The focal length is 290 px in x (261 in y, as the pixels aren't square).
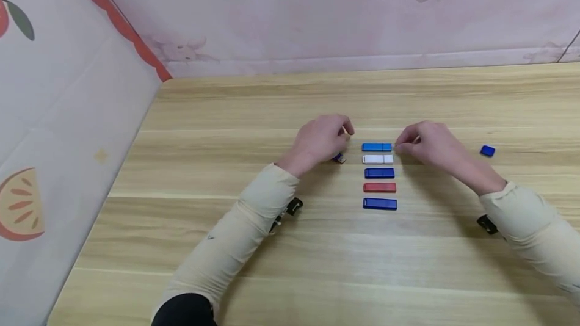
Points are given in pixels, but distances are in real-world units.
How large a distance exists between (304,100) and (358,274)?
0.397m

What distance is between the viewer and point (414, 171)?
0.508m

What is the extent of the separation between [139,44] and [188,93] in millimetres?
151

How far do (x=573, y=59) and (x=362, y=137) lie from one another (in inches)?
19.66

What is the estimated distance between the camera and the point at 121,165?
64.8 centimetres

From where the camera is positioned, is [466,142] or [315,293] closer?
[315,293]

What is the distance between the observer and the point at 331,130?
1.462 feet

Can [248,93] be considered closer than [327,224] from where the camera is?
No

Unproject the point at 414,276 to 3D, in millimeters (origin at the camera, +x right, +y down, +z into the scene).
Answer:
(185, 187, 433)

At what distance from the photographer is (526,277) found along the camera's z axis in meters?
0.403

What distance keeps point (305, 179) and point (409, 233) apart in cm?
20.5

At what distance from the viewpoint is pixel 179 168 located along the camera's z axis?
2.016 ft

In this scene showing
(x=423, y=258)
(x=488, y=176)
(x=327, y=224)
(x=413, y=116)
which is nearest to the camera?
(x=488, y=176)

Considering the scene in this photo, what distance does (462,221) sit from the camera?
455 mm

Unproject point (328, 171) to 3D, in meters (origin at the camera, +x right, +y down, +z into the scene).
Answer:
(0.072, 0.017, 0.550)

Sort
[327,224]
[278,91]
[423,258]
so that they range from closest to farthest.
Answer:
[423,258], [327,224], [278,91]

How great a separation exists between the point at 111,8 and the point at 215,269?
587 mm

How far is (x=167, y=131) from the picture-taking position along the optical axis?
65.1 cm

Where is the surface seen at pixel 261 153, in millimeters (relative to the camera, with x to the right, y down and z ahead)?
(-56, -22, 597)

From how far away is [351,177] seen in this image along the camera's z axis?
0.532 meters

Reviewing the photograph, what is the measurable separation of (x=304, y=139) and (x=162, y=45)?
1.533ft

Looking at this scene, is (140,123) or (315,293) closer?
(315,293)

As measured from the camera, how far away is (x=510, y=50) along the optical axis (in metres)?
0.573
